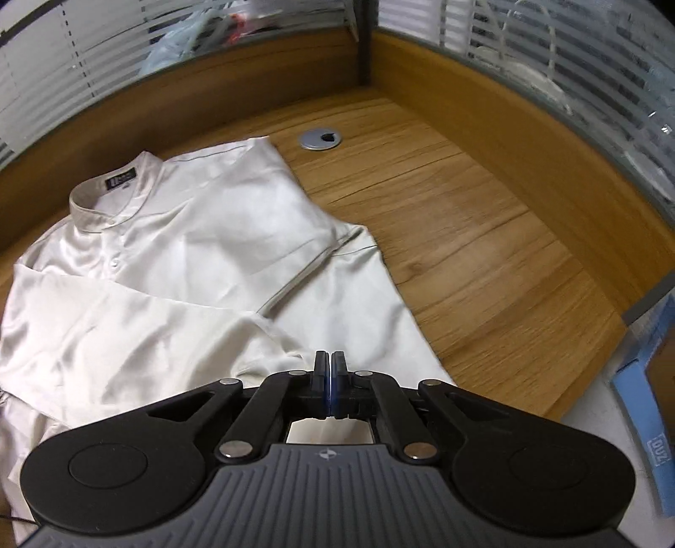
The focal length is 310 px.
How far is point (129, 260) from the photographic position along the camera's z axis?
0.32 meters

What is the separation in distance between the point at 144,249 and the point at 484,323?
369 mm

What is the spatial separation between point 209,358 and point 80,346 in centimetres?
15.4

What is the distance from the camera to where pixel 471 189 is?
1.166 ft

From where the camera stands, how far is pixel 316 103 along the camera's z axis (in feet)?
1.61

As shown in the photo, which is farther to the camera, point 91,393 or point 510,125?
point 510,125

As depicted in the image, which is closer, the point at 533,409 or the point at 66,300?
the point at 533,409

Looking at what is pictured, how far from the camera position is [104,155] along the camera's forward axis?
39.9 cm

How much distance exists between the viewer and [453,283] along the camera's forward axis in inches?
11.31

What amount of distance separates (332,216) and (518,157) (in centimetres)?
25.0

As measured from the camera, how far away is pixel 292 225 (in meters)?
0.32

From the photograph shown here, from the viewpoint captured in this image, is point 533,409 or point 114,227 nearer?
point 533,409

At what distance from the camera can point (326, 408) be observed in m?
0.10

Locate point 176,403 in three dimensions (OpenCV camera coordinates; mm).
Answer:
(-39, 31, 72)

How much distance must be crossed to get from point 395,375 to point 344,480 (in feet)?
0.66

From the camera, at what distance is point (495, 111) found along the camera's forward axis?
1.039 feet

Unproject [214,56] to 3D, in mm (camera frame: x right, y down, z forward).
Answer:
(-178, -363, 378)
